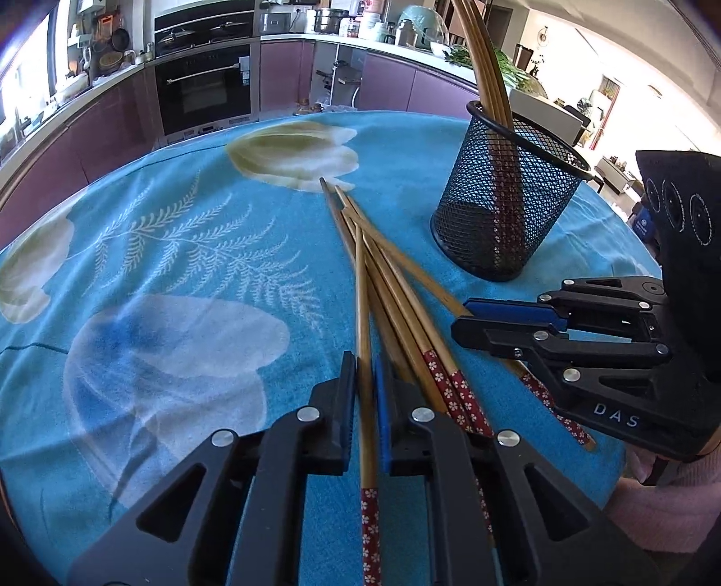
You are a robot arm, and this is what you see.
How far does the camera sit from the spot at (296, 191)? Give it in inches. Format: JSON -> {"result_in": 7.9}
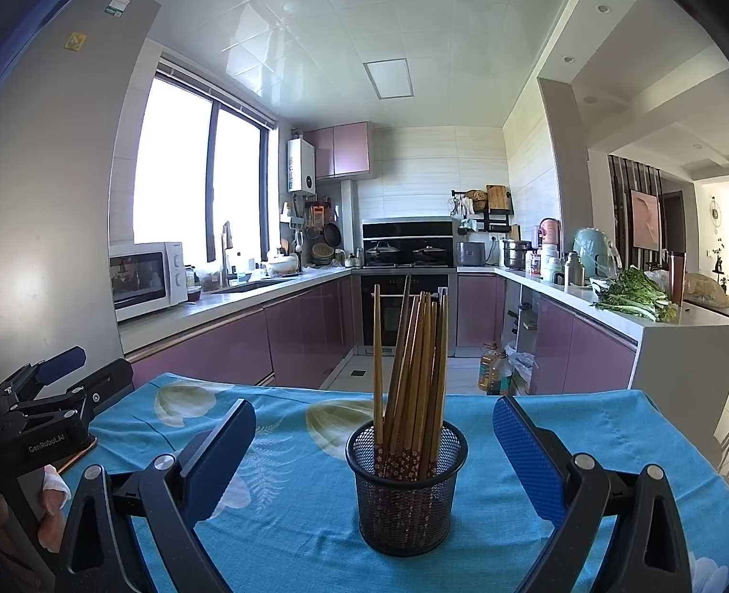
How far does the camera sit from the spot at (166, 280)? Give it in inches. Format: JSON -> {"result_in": 35.1}
